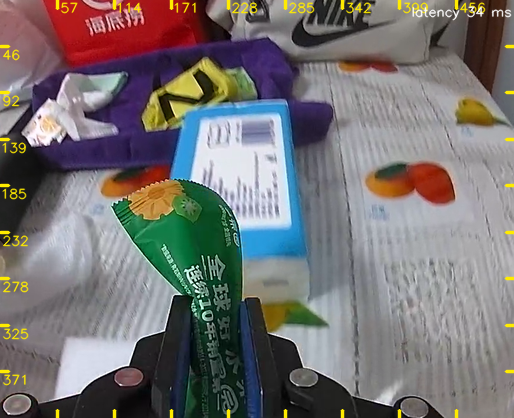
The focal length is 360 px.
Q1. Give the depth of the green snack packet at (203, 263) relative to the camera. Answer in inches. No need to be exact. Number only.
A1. 5

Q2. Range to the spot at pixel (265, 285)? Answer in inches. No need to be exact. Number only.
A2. 9

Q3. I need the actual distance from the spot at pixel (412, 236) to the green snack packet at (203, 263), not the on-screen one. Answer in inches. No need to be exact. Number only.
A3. 8

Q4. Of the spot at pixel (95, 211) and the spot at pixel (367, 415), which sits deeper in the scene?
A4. spot at pixel (95, 211)

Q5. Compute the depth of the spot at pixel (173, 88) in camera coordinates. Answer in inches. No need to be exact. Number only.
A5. 15

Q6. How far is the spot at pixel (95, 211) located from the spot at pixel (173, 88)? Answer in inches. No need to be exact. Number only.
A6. 7

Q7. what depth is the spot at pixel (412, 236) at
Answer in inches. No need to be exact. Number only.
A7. 10

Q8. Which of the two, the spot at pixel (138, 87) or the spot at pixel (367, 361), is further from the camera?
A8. spot at pixel (138, 87)

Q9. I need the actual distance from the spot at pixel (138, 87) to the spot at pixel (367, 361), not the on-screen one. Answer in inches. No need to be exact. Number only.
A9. 17

